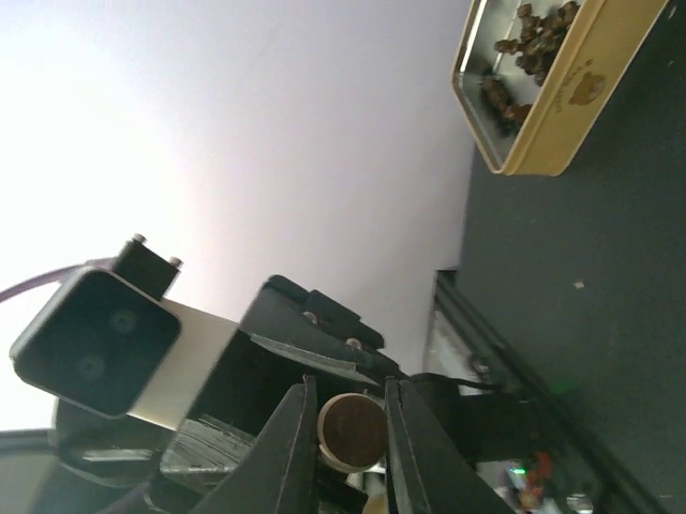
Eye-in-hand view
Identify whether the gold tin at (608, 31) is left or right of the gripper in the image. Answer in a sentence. The gold tin at (608, 31) is positioned to the gripper's right.
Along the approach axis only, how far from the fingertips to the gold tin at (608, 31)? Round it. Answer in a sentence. The forward distance from the fingertips along the gripper's pointing direction to the gold tin at (608, 31) is 0.25 metres.
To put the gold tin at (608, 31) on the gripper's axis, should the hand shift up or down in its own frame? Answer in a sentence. To aim directly at the gold tin at (608, 31), the end effector must shift, in its own frame, up.
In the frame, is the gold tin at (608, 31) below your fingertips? No.
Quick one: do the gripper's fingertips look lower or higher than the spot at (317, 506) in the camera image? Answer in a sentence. The gripper's fingertips are higher in the camera image.
